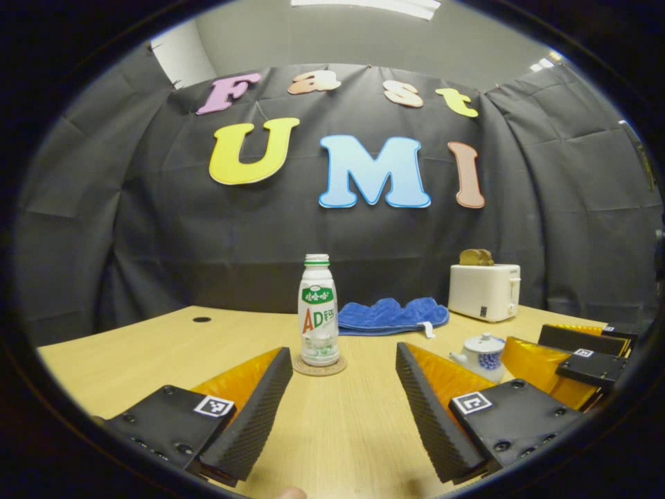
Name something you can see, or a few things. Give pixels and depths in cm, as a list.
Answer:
- round cork coaster [318, 371]: 28.7 cm
- teapot [481, 355]: 18.3 cm
- white bottle [317, 312]: 30.4 cm

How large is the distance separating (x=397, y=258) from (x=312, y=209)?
1.002 feet

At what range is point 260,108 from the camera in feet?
2.254

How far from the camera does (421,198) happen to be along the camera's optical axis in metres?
0.652

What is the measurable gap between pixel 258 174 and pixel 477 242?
0.782 metres

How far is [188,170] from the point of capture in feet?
2.198

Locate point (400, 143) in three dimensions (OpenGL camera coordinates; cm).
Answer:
(23.2, 41.9, -66.4)

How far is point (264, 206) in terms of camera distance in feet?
2.147

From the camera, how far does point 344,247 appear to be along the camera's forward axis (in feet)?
2.124

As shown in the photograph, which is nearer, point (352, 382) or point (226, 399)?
point (226, 399)

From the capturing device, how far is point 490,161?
2.180ft

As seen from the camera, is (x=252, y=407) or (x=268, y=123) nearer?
(x=252, y=407)

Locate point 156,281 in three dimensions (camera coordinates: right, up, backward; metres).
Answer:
(-0.684, -0.134, -0.647)

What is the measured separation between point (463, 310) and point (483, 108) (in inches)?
42.67

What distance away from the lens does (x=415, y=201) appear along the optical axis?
2.139ft

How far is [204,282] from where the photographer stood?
2.122 ft

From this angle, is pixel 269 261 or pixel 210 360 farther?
pixel 269 261

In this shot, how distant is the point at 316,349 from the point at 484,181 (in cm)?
83.9
